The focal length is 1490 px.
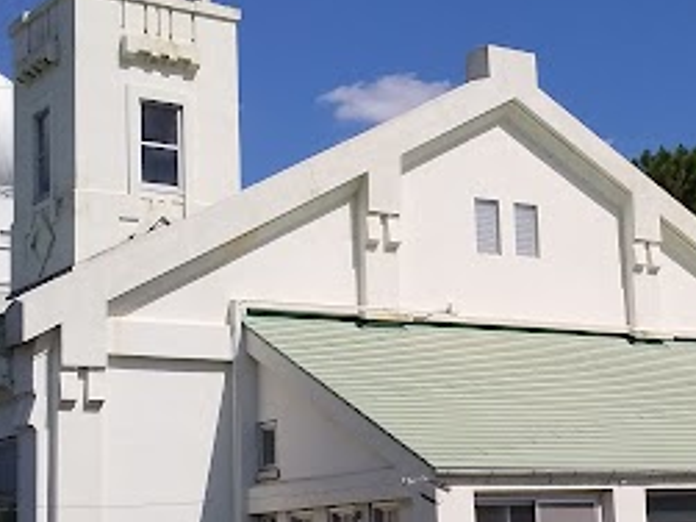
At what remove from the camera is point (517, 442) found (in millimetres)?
17135

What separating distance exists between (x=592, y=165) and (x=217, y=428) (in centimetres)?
733

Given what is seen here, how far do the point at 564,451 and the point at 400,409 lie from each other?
1975 mm

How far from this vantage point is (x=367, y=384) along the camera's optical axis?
18139 millimetres

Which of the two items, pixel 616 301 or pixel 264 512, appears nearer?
pixel 264 512

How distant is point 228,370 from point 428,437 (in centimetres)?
396

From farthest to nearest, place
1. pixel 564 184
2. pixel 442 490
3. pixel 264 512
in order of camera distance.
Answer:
pixel 564 184
pixel 264 512
pixel 442 490

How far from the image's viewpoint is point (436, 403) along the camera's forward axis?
58.8ft

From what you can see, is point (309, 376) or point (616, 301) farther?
point (616, 301)

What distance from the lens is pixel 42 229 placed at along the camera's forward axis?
24.1m

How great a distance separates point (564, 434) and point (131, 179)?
8904 mm

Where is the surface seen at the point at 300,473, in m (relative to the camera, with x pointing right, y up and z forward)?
(-0.57, -2.62, 18.47)

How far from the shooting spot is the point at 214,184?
24.3 m

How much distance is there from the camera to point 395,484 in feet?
54.0

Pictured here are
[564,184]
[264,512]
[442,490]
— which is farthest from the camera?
[564,184]

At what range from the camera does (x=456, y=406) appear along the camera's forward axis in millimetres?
17963

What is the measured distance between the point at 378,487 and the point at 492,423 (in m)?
1.72

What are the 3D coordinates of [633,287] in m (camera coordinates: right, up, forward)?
(4.49, -0.41, 23.17)

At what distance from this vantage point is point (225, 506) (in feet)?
63.1

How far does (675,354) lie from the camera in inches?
900

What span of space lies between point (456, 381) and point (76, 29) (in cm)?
869

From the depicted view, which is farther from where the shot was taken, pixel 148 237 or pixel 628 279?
pixel 628 279

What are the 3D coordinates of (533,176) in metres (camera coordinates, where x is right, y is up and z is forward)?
(2.82, 1.28, 22.57)
